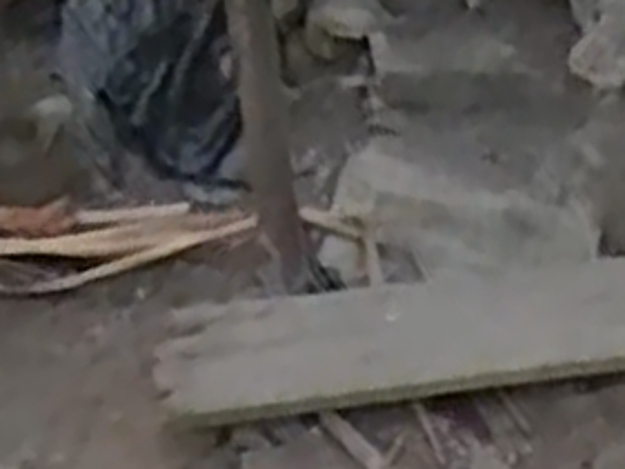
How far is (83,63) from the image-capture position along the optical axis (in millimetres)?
1285

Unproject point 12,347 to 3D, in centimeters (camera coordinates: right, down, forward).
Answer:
(-20.5, 7.8, 112.2)

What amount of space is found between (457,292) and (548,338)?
0.071 meters

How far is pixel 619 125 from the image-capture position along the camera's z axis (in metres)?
1.163

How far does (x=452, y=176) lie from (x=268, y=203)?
13.3 centimetres

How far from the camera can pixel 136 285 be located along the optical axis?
1147 millimetres

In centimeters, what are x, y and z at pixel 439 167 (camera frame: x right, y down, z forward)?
(9.1, -4.8, 113.4)

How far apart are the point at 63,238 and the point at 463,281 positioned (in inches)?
12.47

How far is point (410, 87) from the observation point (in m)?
1.214

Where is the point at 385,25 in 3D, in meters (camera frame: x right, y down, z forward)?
(0.058, -0.163, 1.235)

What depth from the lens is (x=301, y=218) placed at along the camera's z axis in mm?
1087

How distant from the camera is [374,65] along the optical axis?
4.000 ft

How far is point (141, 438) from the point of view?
3.349ft

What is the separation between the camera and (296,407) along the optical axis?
1.025m

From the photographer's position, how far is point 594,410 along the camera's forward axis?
1015mm
